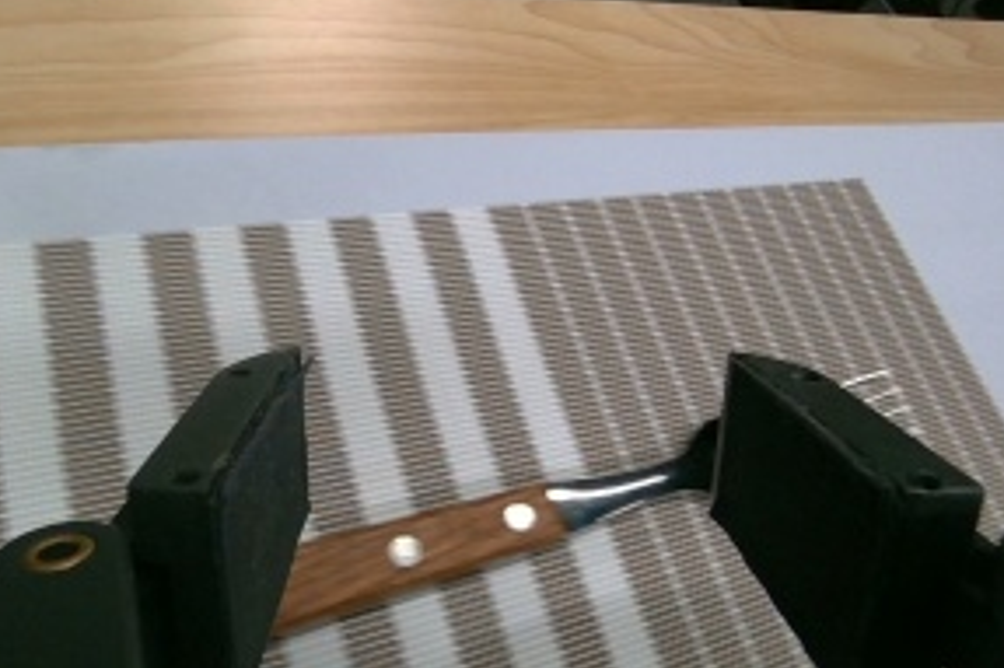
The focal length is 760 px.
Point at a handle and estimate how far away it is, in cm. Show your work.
Location: (372, 564)
Edge pixels: (399, 519), (421, 585)
Size in pixels = sqrt((421 - 399)^2 + (585 - 519)^2) = 70 px
True size: about 1.4 cm
Distance from the camera = focal length * true size / size in pixels = 760 * 1.4 / 70 = 15.2 cm
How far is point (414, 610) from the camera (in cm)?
16.1
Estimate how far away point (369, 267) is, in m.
0.193
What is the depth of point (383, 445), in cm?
17.4
